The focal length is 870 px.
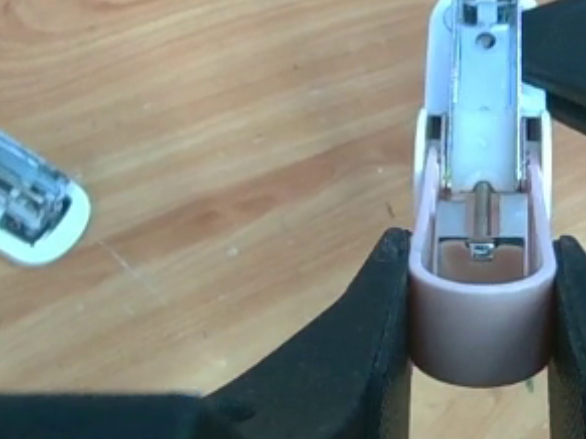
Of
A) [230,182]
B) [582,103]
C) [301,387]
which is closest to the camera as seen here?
[301,387]

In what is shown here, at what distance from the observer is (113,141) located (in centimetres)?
32.1

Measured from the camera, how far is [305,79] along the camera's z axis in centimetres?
35.2

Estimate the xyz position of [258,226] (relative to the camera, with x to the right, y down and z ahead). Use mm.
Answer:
(-11, 2, 327)

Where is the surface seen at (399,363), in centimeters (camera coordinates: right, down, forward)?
(1.3, 1.7, 10.5)

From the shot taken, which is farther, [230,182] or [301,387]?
[230,182]

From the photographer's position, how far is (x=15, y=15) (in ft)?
1.065

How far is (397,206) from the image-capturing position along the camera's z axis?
1.138ft

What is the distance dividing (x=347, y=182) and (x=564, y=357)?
235 mm

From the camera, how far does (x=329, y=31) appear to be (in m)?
0.363

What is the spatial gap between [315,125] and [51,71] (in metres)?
0.095

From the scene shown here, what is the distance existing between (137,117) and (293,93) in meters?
0.060

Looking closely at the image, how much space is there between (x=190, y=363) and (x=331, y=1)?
16.1cm

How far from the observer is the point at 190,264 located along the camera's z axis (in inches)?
12.40

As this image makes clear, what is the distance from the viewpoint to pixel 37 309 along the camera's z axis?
0.972 feet

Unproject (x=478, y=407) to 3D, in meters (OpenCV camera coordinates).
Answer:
(0.071, 0.072, 0.330)

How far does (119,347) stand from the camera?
300 millimetres

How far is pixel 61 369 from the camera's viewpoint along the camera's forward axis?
0.293 meters

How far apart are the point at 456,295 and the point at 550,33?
90mm

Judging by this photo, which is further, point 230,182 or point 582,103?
point 230,182

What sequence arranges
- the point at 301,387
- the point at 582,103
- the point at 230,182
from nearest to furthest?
the point at 301,387 < the point at 582,103 < the point at 230,182
